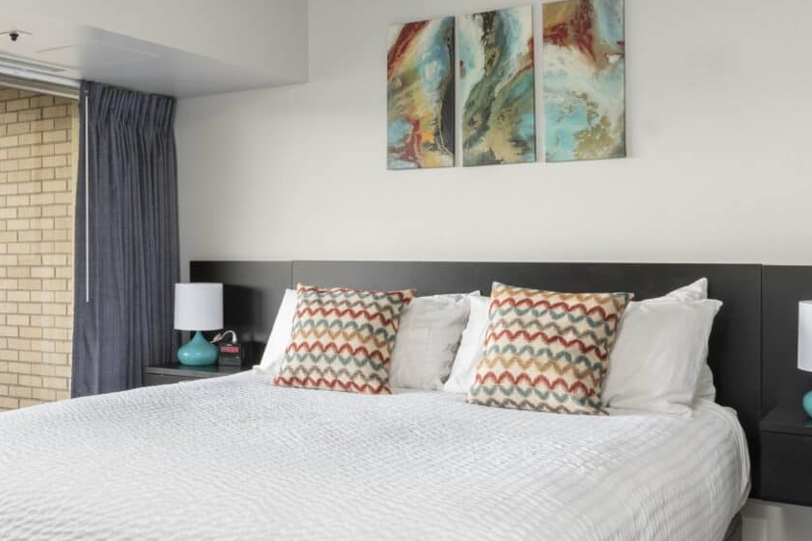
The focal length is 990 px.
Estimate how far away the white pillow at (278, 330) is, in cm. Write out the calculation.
Endpoints: (297, 289), (265, 374)
True size ≈ 37.2 cm
Size in pixels = √((297 - 265)² + (374 - 289)²) = 91 px
Distance from the camera = focal length · true size / size in pixels = 990 · 37.2 / 91 = 404.7 cm
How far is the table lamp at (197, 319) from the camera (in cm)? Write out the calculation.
Endpoints: (198, 282), (198, 367)
True size ≈ 38.4 cm
Size in pixels = 367 - 282 = 85 px
Distance from the camera = focal length · true size / size in pixels = 990 · 38.4 / 85 = 447.2 cm
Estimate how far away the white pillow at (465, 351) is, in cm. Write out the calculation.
Endpoints: (480, 294), (455, 394)
True size ≈ 37.1 cm
Size in pixels = √((480 - 455)² + (394 - 294)²) = 103 px
Distance from the camera = focal length · true size / size in pixels = 990 · 37.1 / 103 = 356.6 cm
